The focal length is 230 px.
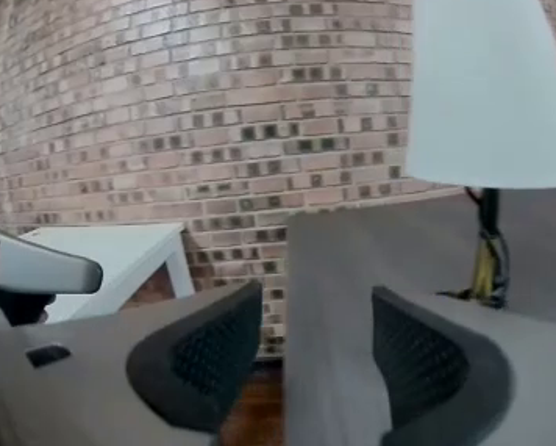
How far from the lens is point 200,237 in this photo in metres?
0.87

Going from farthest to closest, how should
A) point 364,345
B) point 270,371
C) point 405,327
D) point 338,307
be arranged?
point 270,371 > point 338,307 > point 364,345 > point 405,327

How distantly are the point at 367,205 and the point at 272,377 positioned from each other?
879 mm

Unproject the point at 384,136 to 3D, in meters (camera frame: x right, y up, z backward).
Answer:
(0.366, 0.288, -0.711)

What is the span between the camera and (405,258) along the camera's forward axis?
0.43 meters

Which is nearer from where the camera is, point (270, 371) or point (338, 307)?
point (338, 307)

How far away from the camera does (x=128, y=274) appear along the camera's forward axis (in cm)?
54.1

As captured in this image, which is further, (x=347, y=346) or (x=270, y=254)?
(x=270, y=254)

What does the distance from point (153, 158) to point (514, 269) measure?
103.0cm

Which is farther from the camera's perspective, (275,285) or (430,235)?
(275,285)

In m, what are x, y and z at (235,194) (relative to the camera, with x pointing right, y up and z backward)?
(-0.149, 0.094, -0.809)

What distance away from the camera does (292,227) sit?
70.8 centimetres

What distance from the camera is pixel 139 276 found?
590mm

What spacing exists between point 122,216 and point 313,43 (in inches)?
37.33

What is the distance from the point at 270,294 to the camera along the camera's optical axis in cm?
92.8

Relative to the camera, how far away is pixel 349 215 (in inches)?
29.06

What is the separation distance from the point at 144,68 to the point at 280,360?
1292mm

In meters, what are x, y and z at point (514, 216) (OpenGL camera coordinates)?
(0.641, -0.017, -0.459)

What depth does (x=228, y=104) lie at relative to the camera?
71.0cm

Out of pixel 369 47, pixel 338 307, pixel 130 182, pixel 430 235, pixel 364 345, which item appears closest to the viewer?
pixel 364 345

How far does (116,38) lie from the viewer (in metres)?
0.65

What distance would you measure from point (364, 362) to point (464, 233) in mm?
419

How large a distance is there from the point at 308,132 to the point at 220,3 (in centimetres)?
55.7
